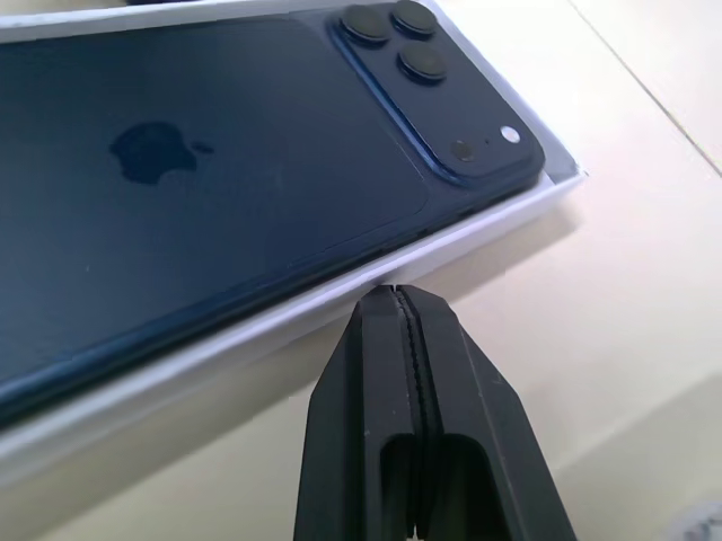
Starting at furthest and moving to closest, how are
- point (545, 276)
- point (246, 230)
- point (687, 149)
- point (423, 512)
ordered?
point (687, 149)
point (545, 276)
point (246, 230)
point (423, 512)

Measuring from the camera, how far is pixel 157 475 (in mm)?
87

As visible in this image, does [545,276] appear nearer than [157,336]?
No

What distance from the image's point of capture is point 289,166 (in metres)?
0.100

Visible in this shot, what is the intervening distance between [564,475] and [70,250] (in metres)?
0.120

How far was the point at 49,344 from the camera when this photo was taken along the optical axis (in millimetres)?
71

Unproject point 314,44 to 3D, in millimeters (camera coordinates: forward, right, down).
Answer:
(123, -11, -63)

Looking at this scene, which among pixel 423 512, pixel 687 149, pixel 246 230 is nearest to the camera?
pixel 423 512

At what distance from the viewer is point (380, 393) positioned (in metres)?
0.062

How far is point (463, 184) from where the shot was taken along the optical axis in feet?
0.358

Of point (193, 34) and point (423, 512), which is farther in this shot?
point (193, 34)

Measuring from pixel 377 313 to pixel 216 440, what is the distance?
0.148 ft

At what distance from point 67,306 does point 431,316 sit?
62 mm

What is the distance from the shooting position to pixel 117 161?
9.1cm

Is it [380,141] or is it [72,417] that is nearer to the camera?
[72,417]

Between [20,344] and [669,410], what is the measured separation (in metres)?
0.156

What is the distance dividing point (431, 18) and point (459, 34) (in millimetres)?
29

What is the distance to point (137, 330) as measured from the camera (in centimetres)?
7.6

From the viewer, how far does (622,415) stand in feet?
0.396

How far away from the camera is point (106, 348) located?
74 mm

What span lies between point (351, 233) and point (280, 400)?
0.129ft

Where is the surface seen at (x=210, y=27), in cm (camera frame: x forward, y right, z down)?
(11.3, -3.7, -6.2)

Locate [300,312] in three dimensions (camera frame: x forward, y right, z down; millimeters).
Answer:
(88, -11, 8)
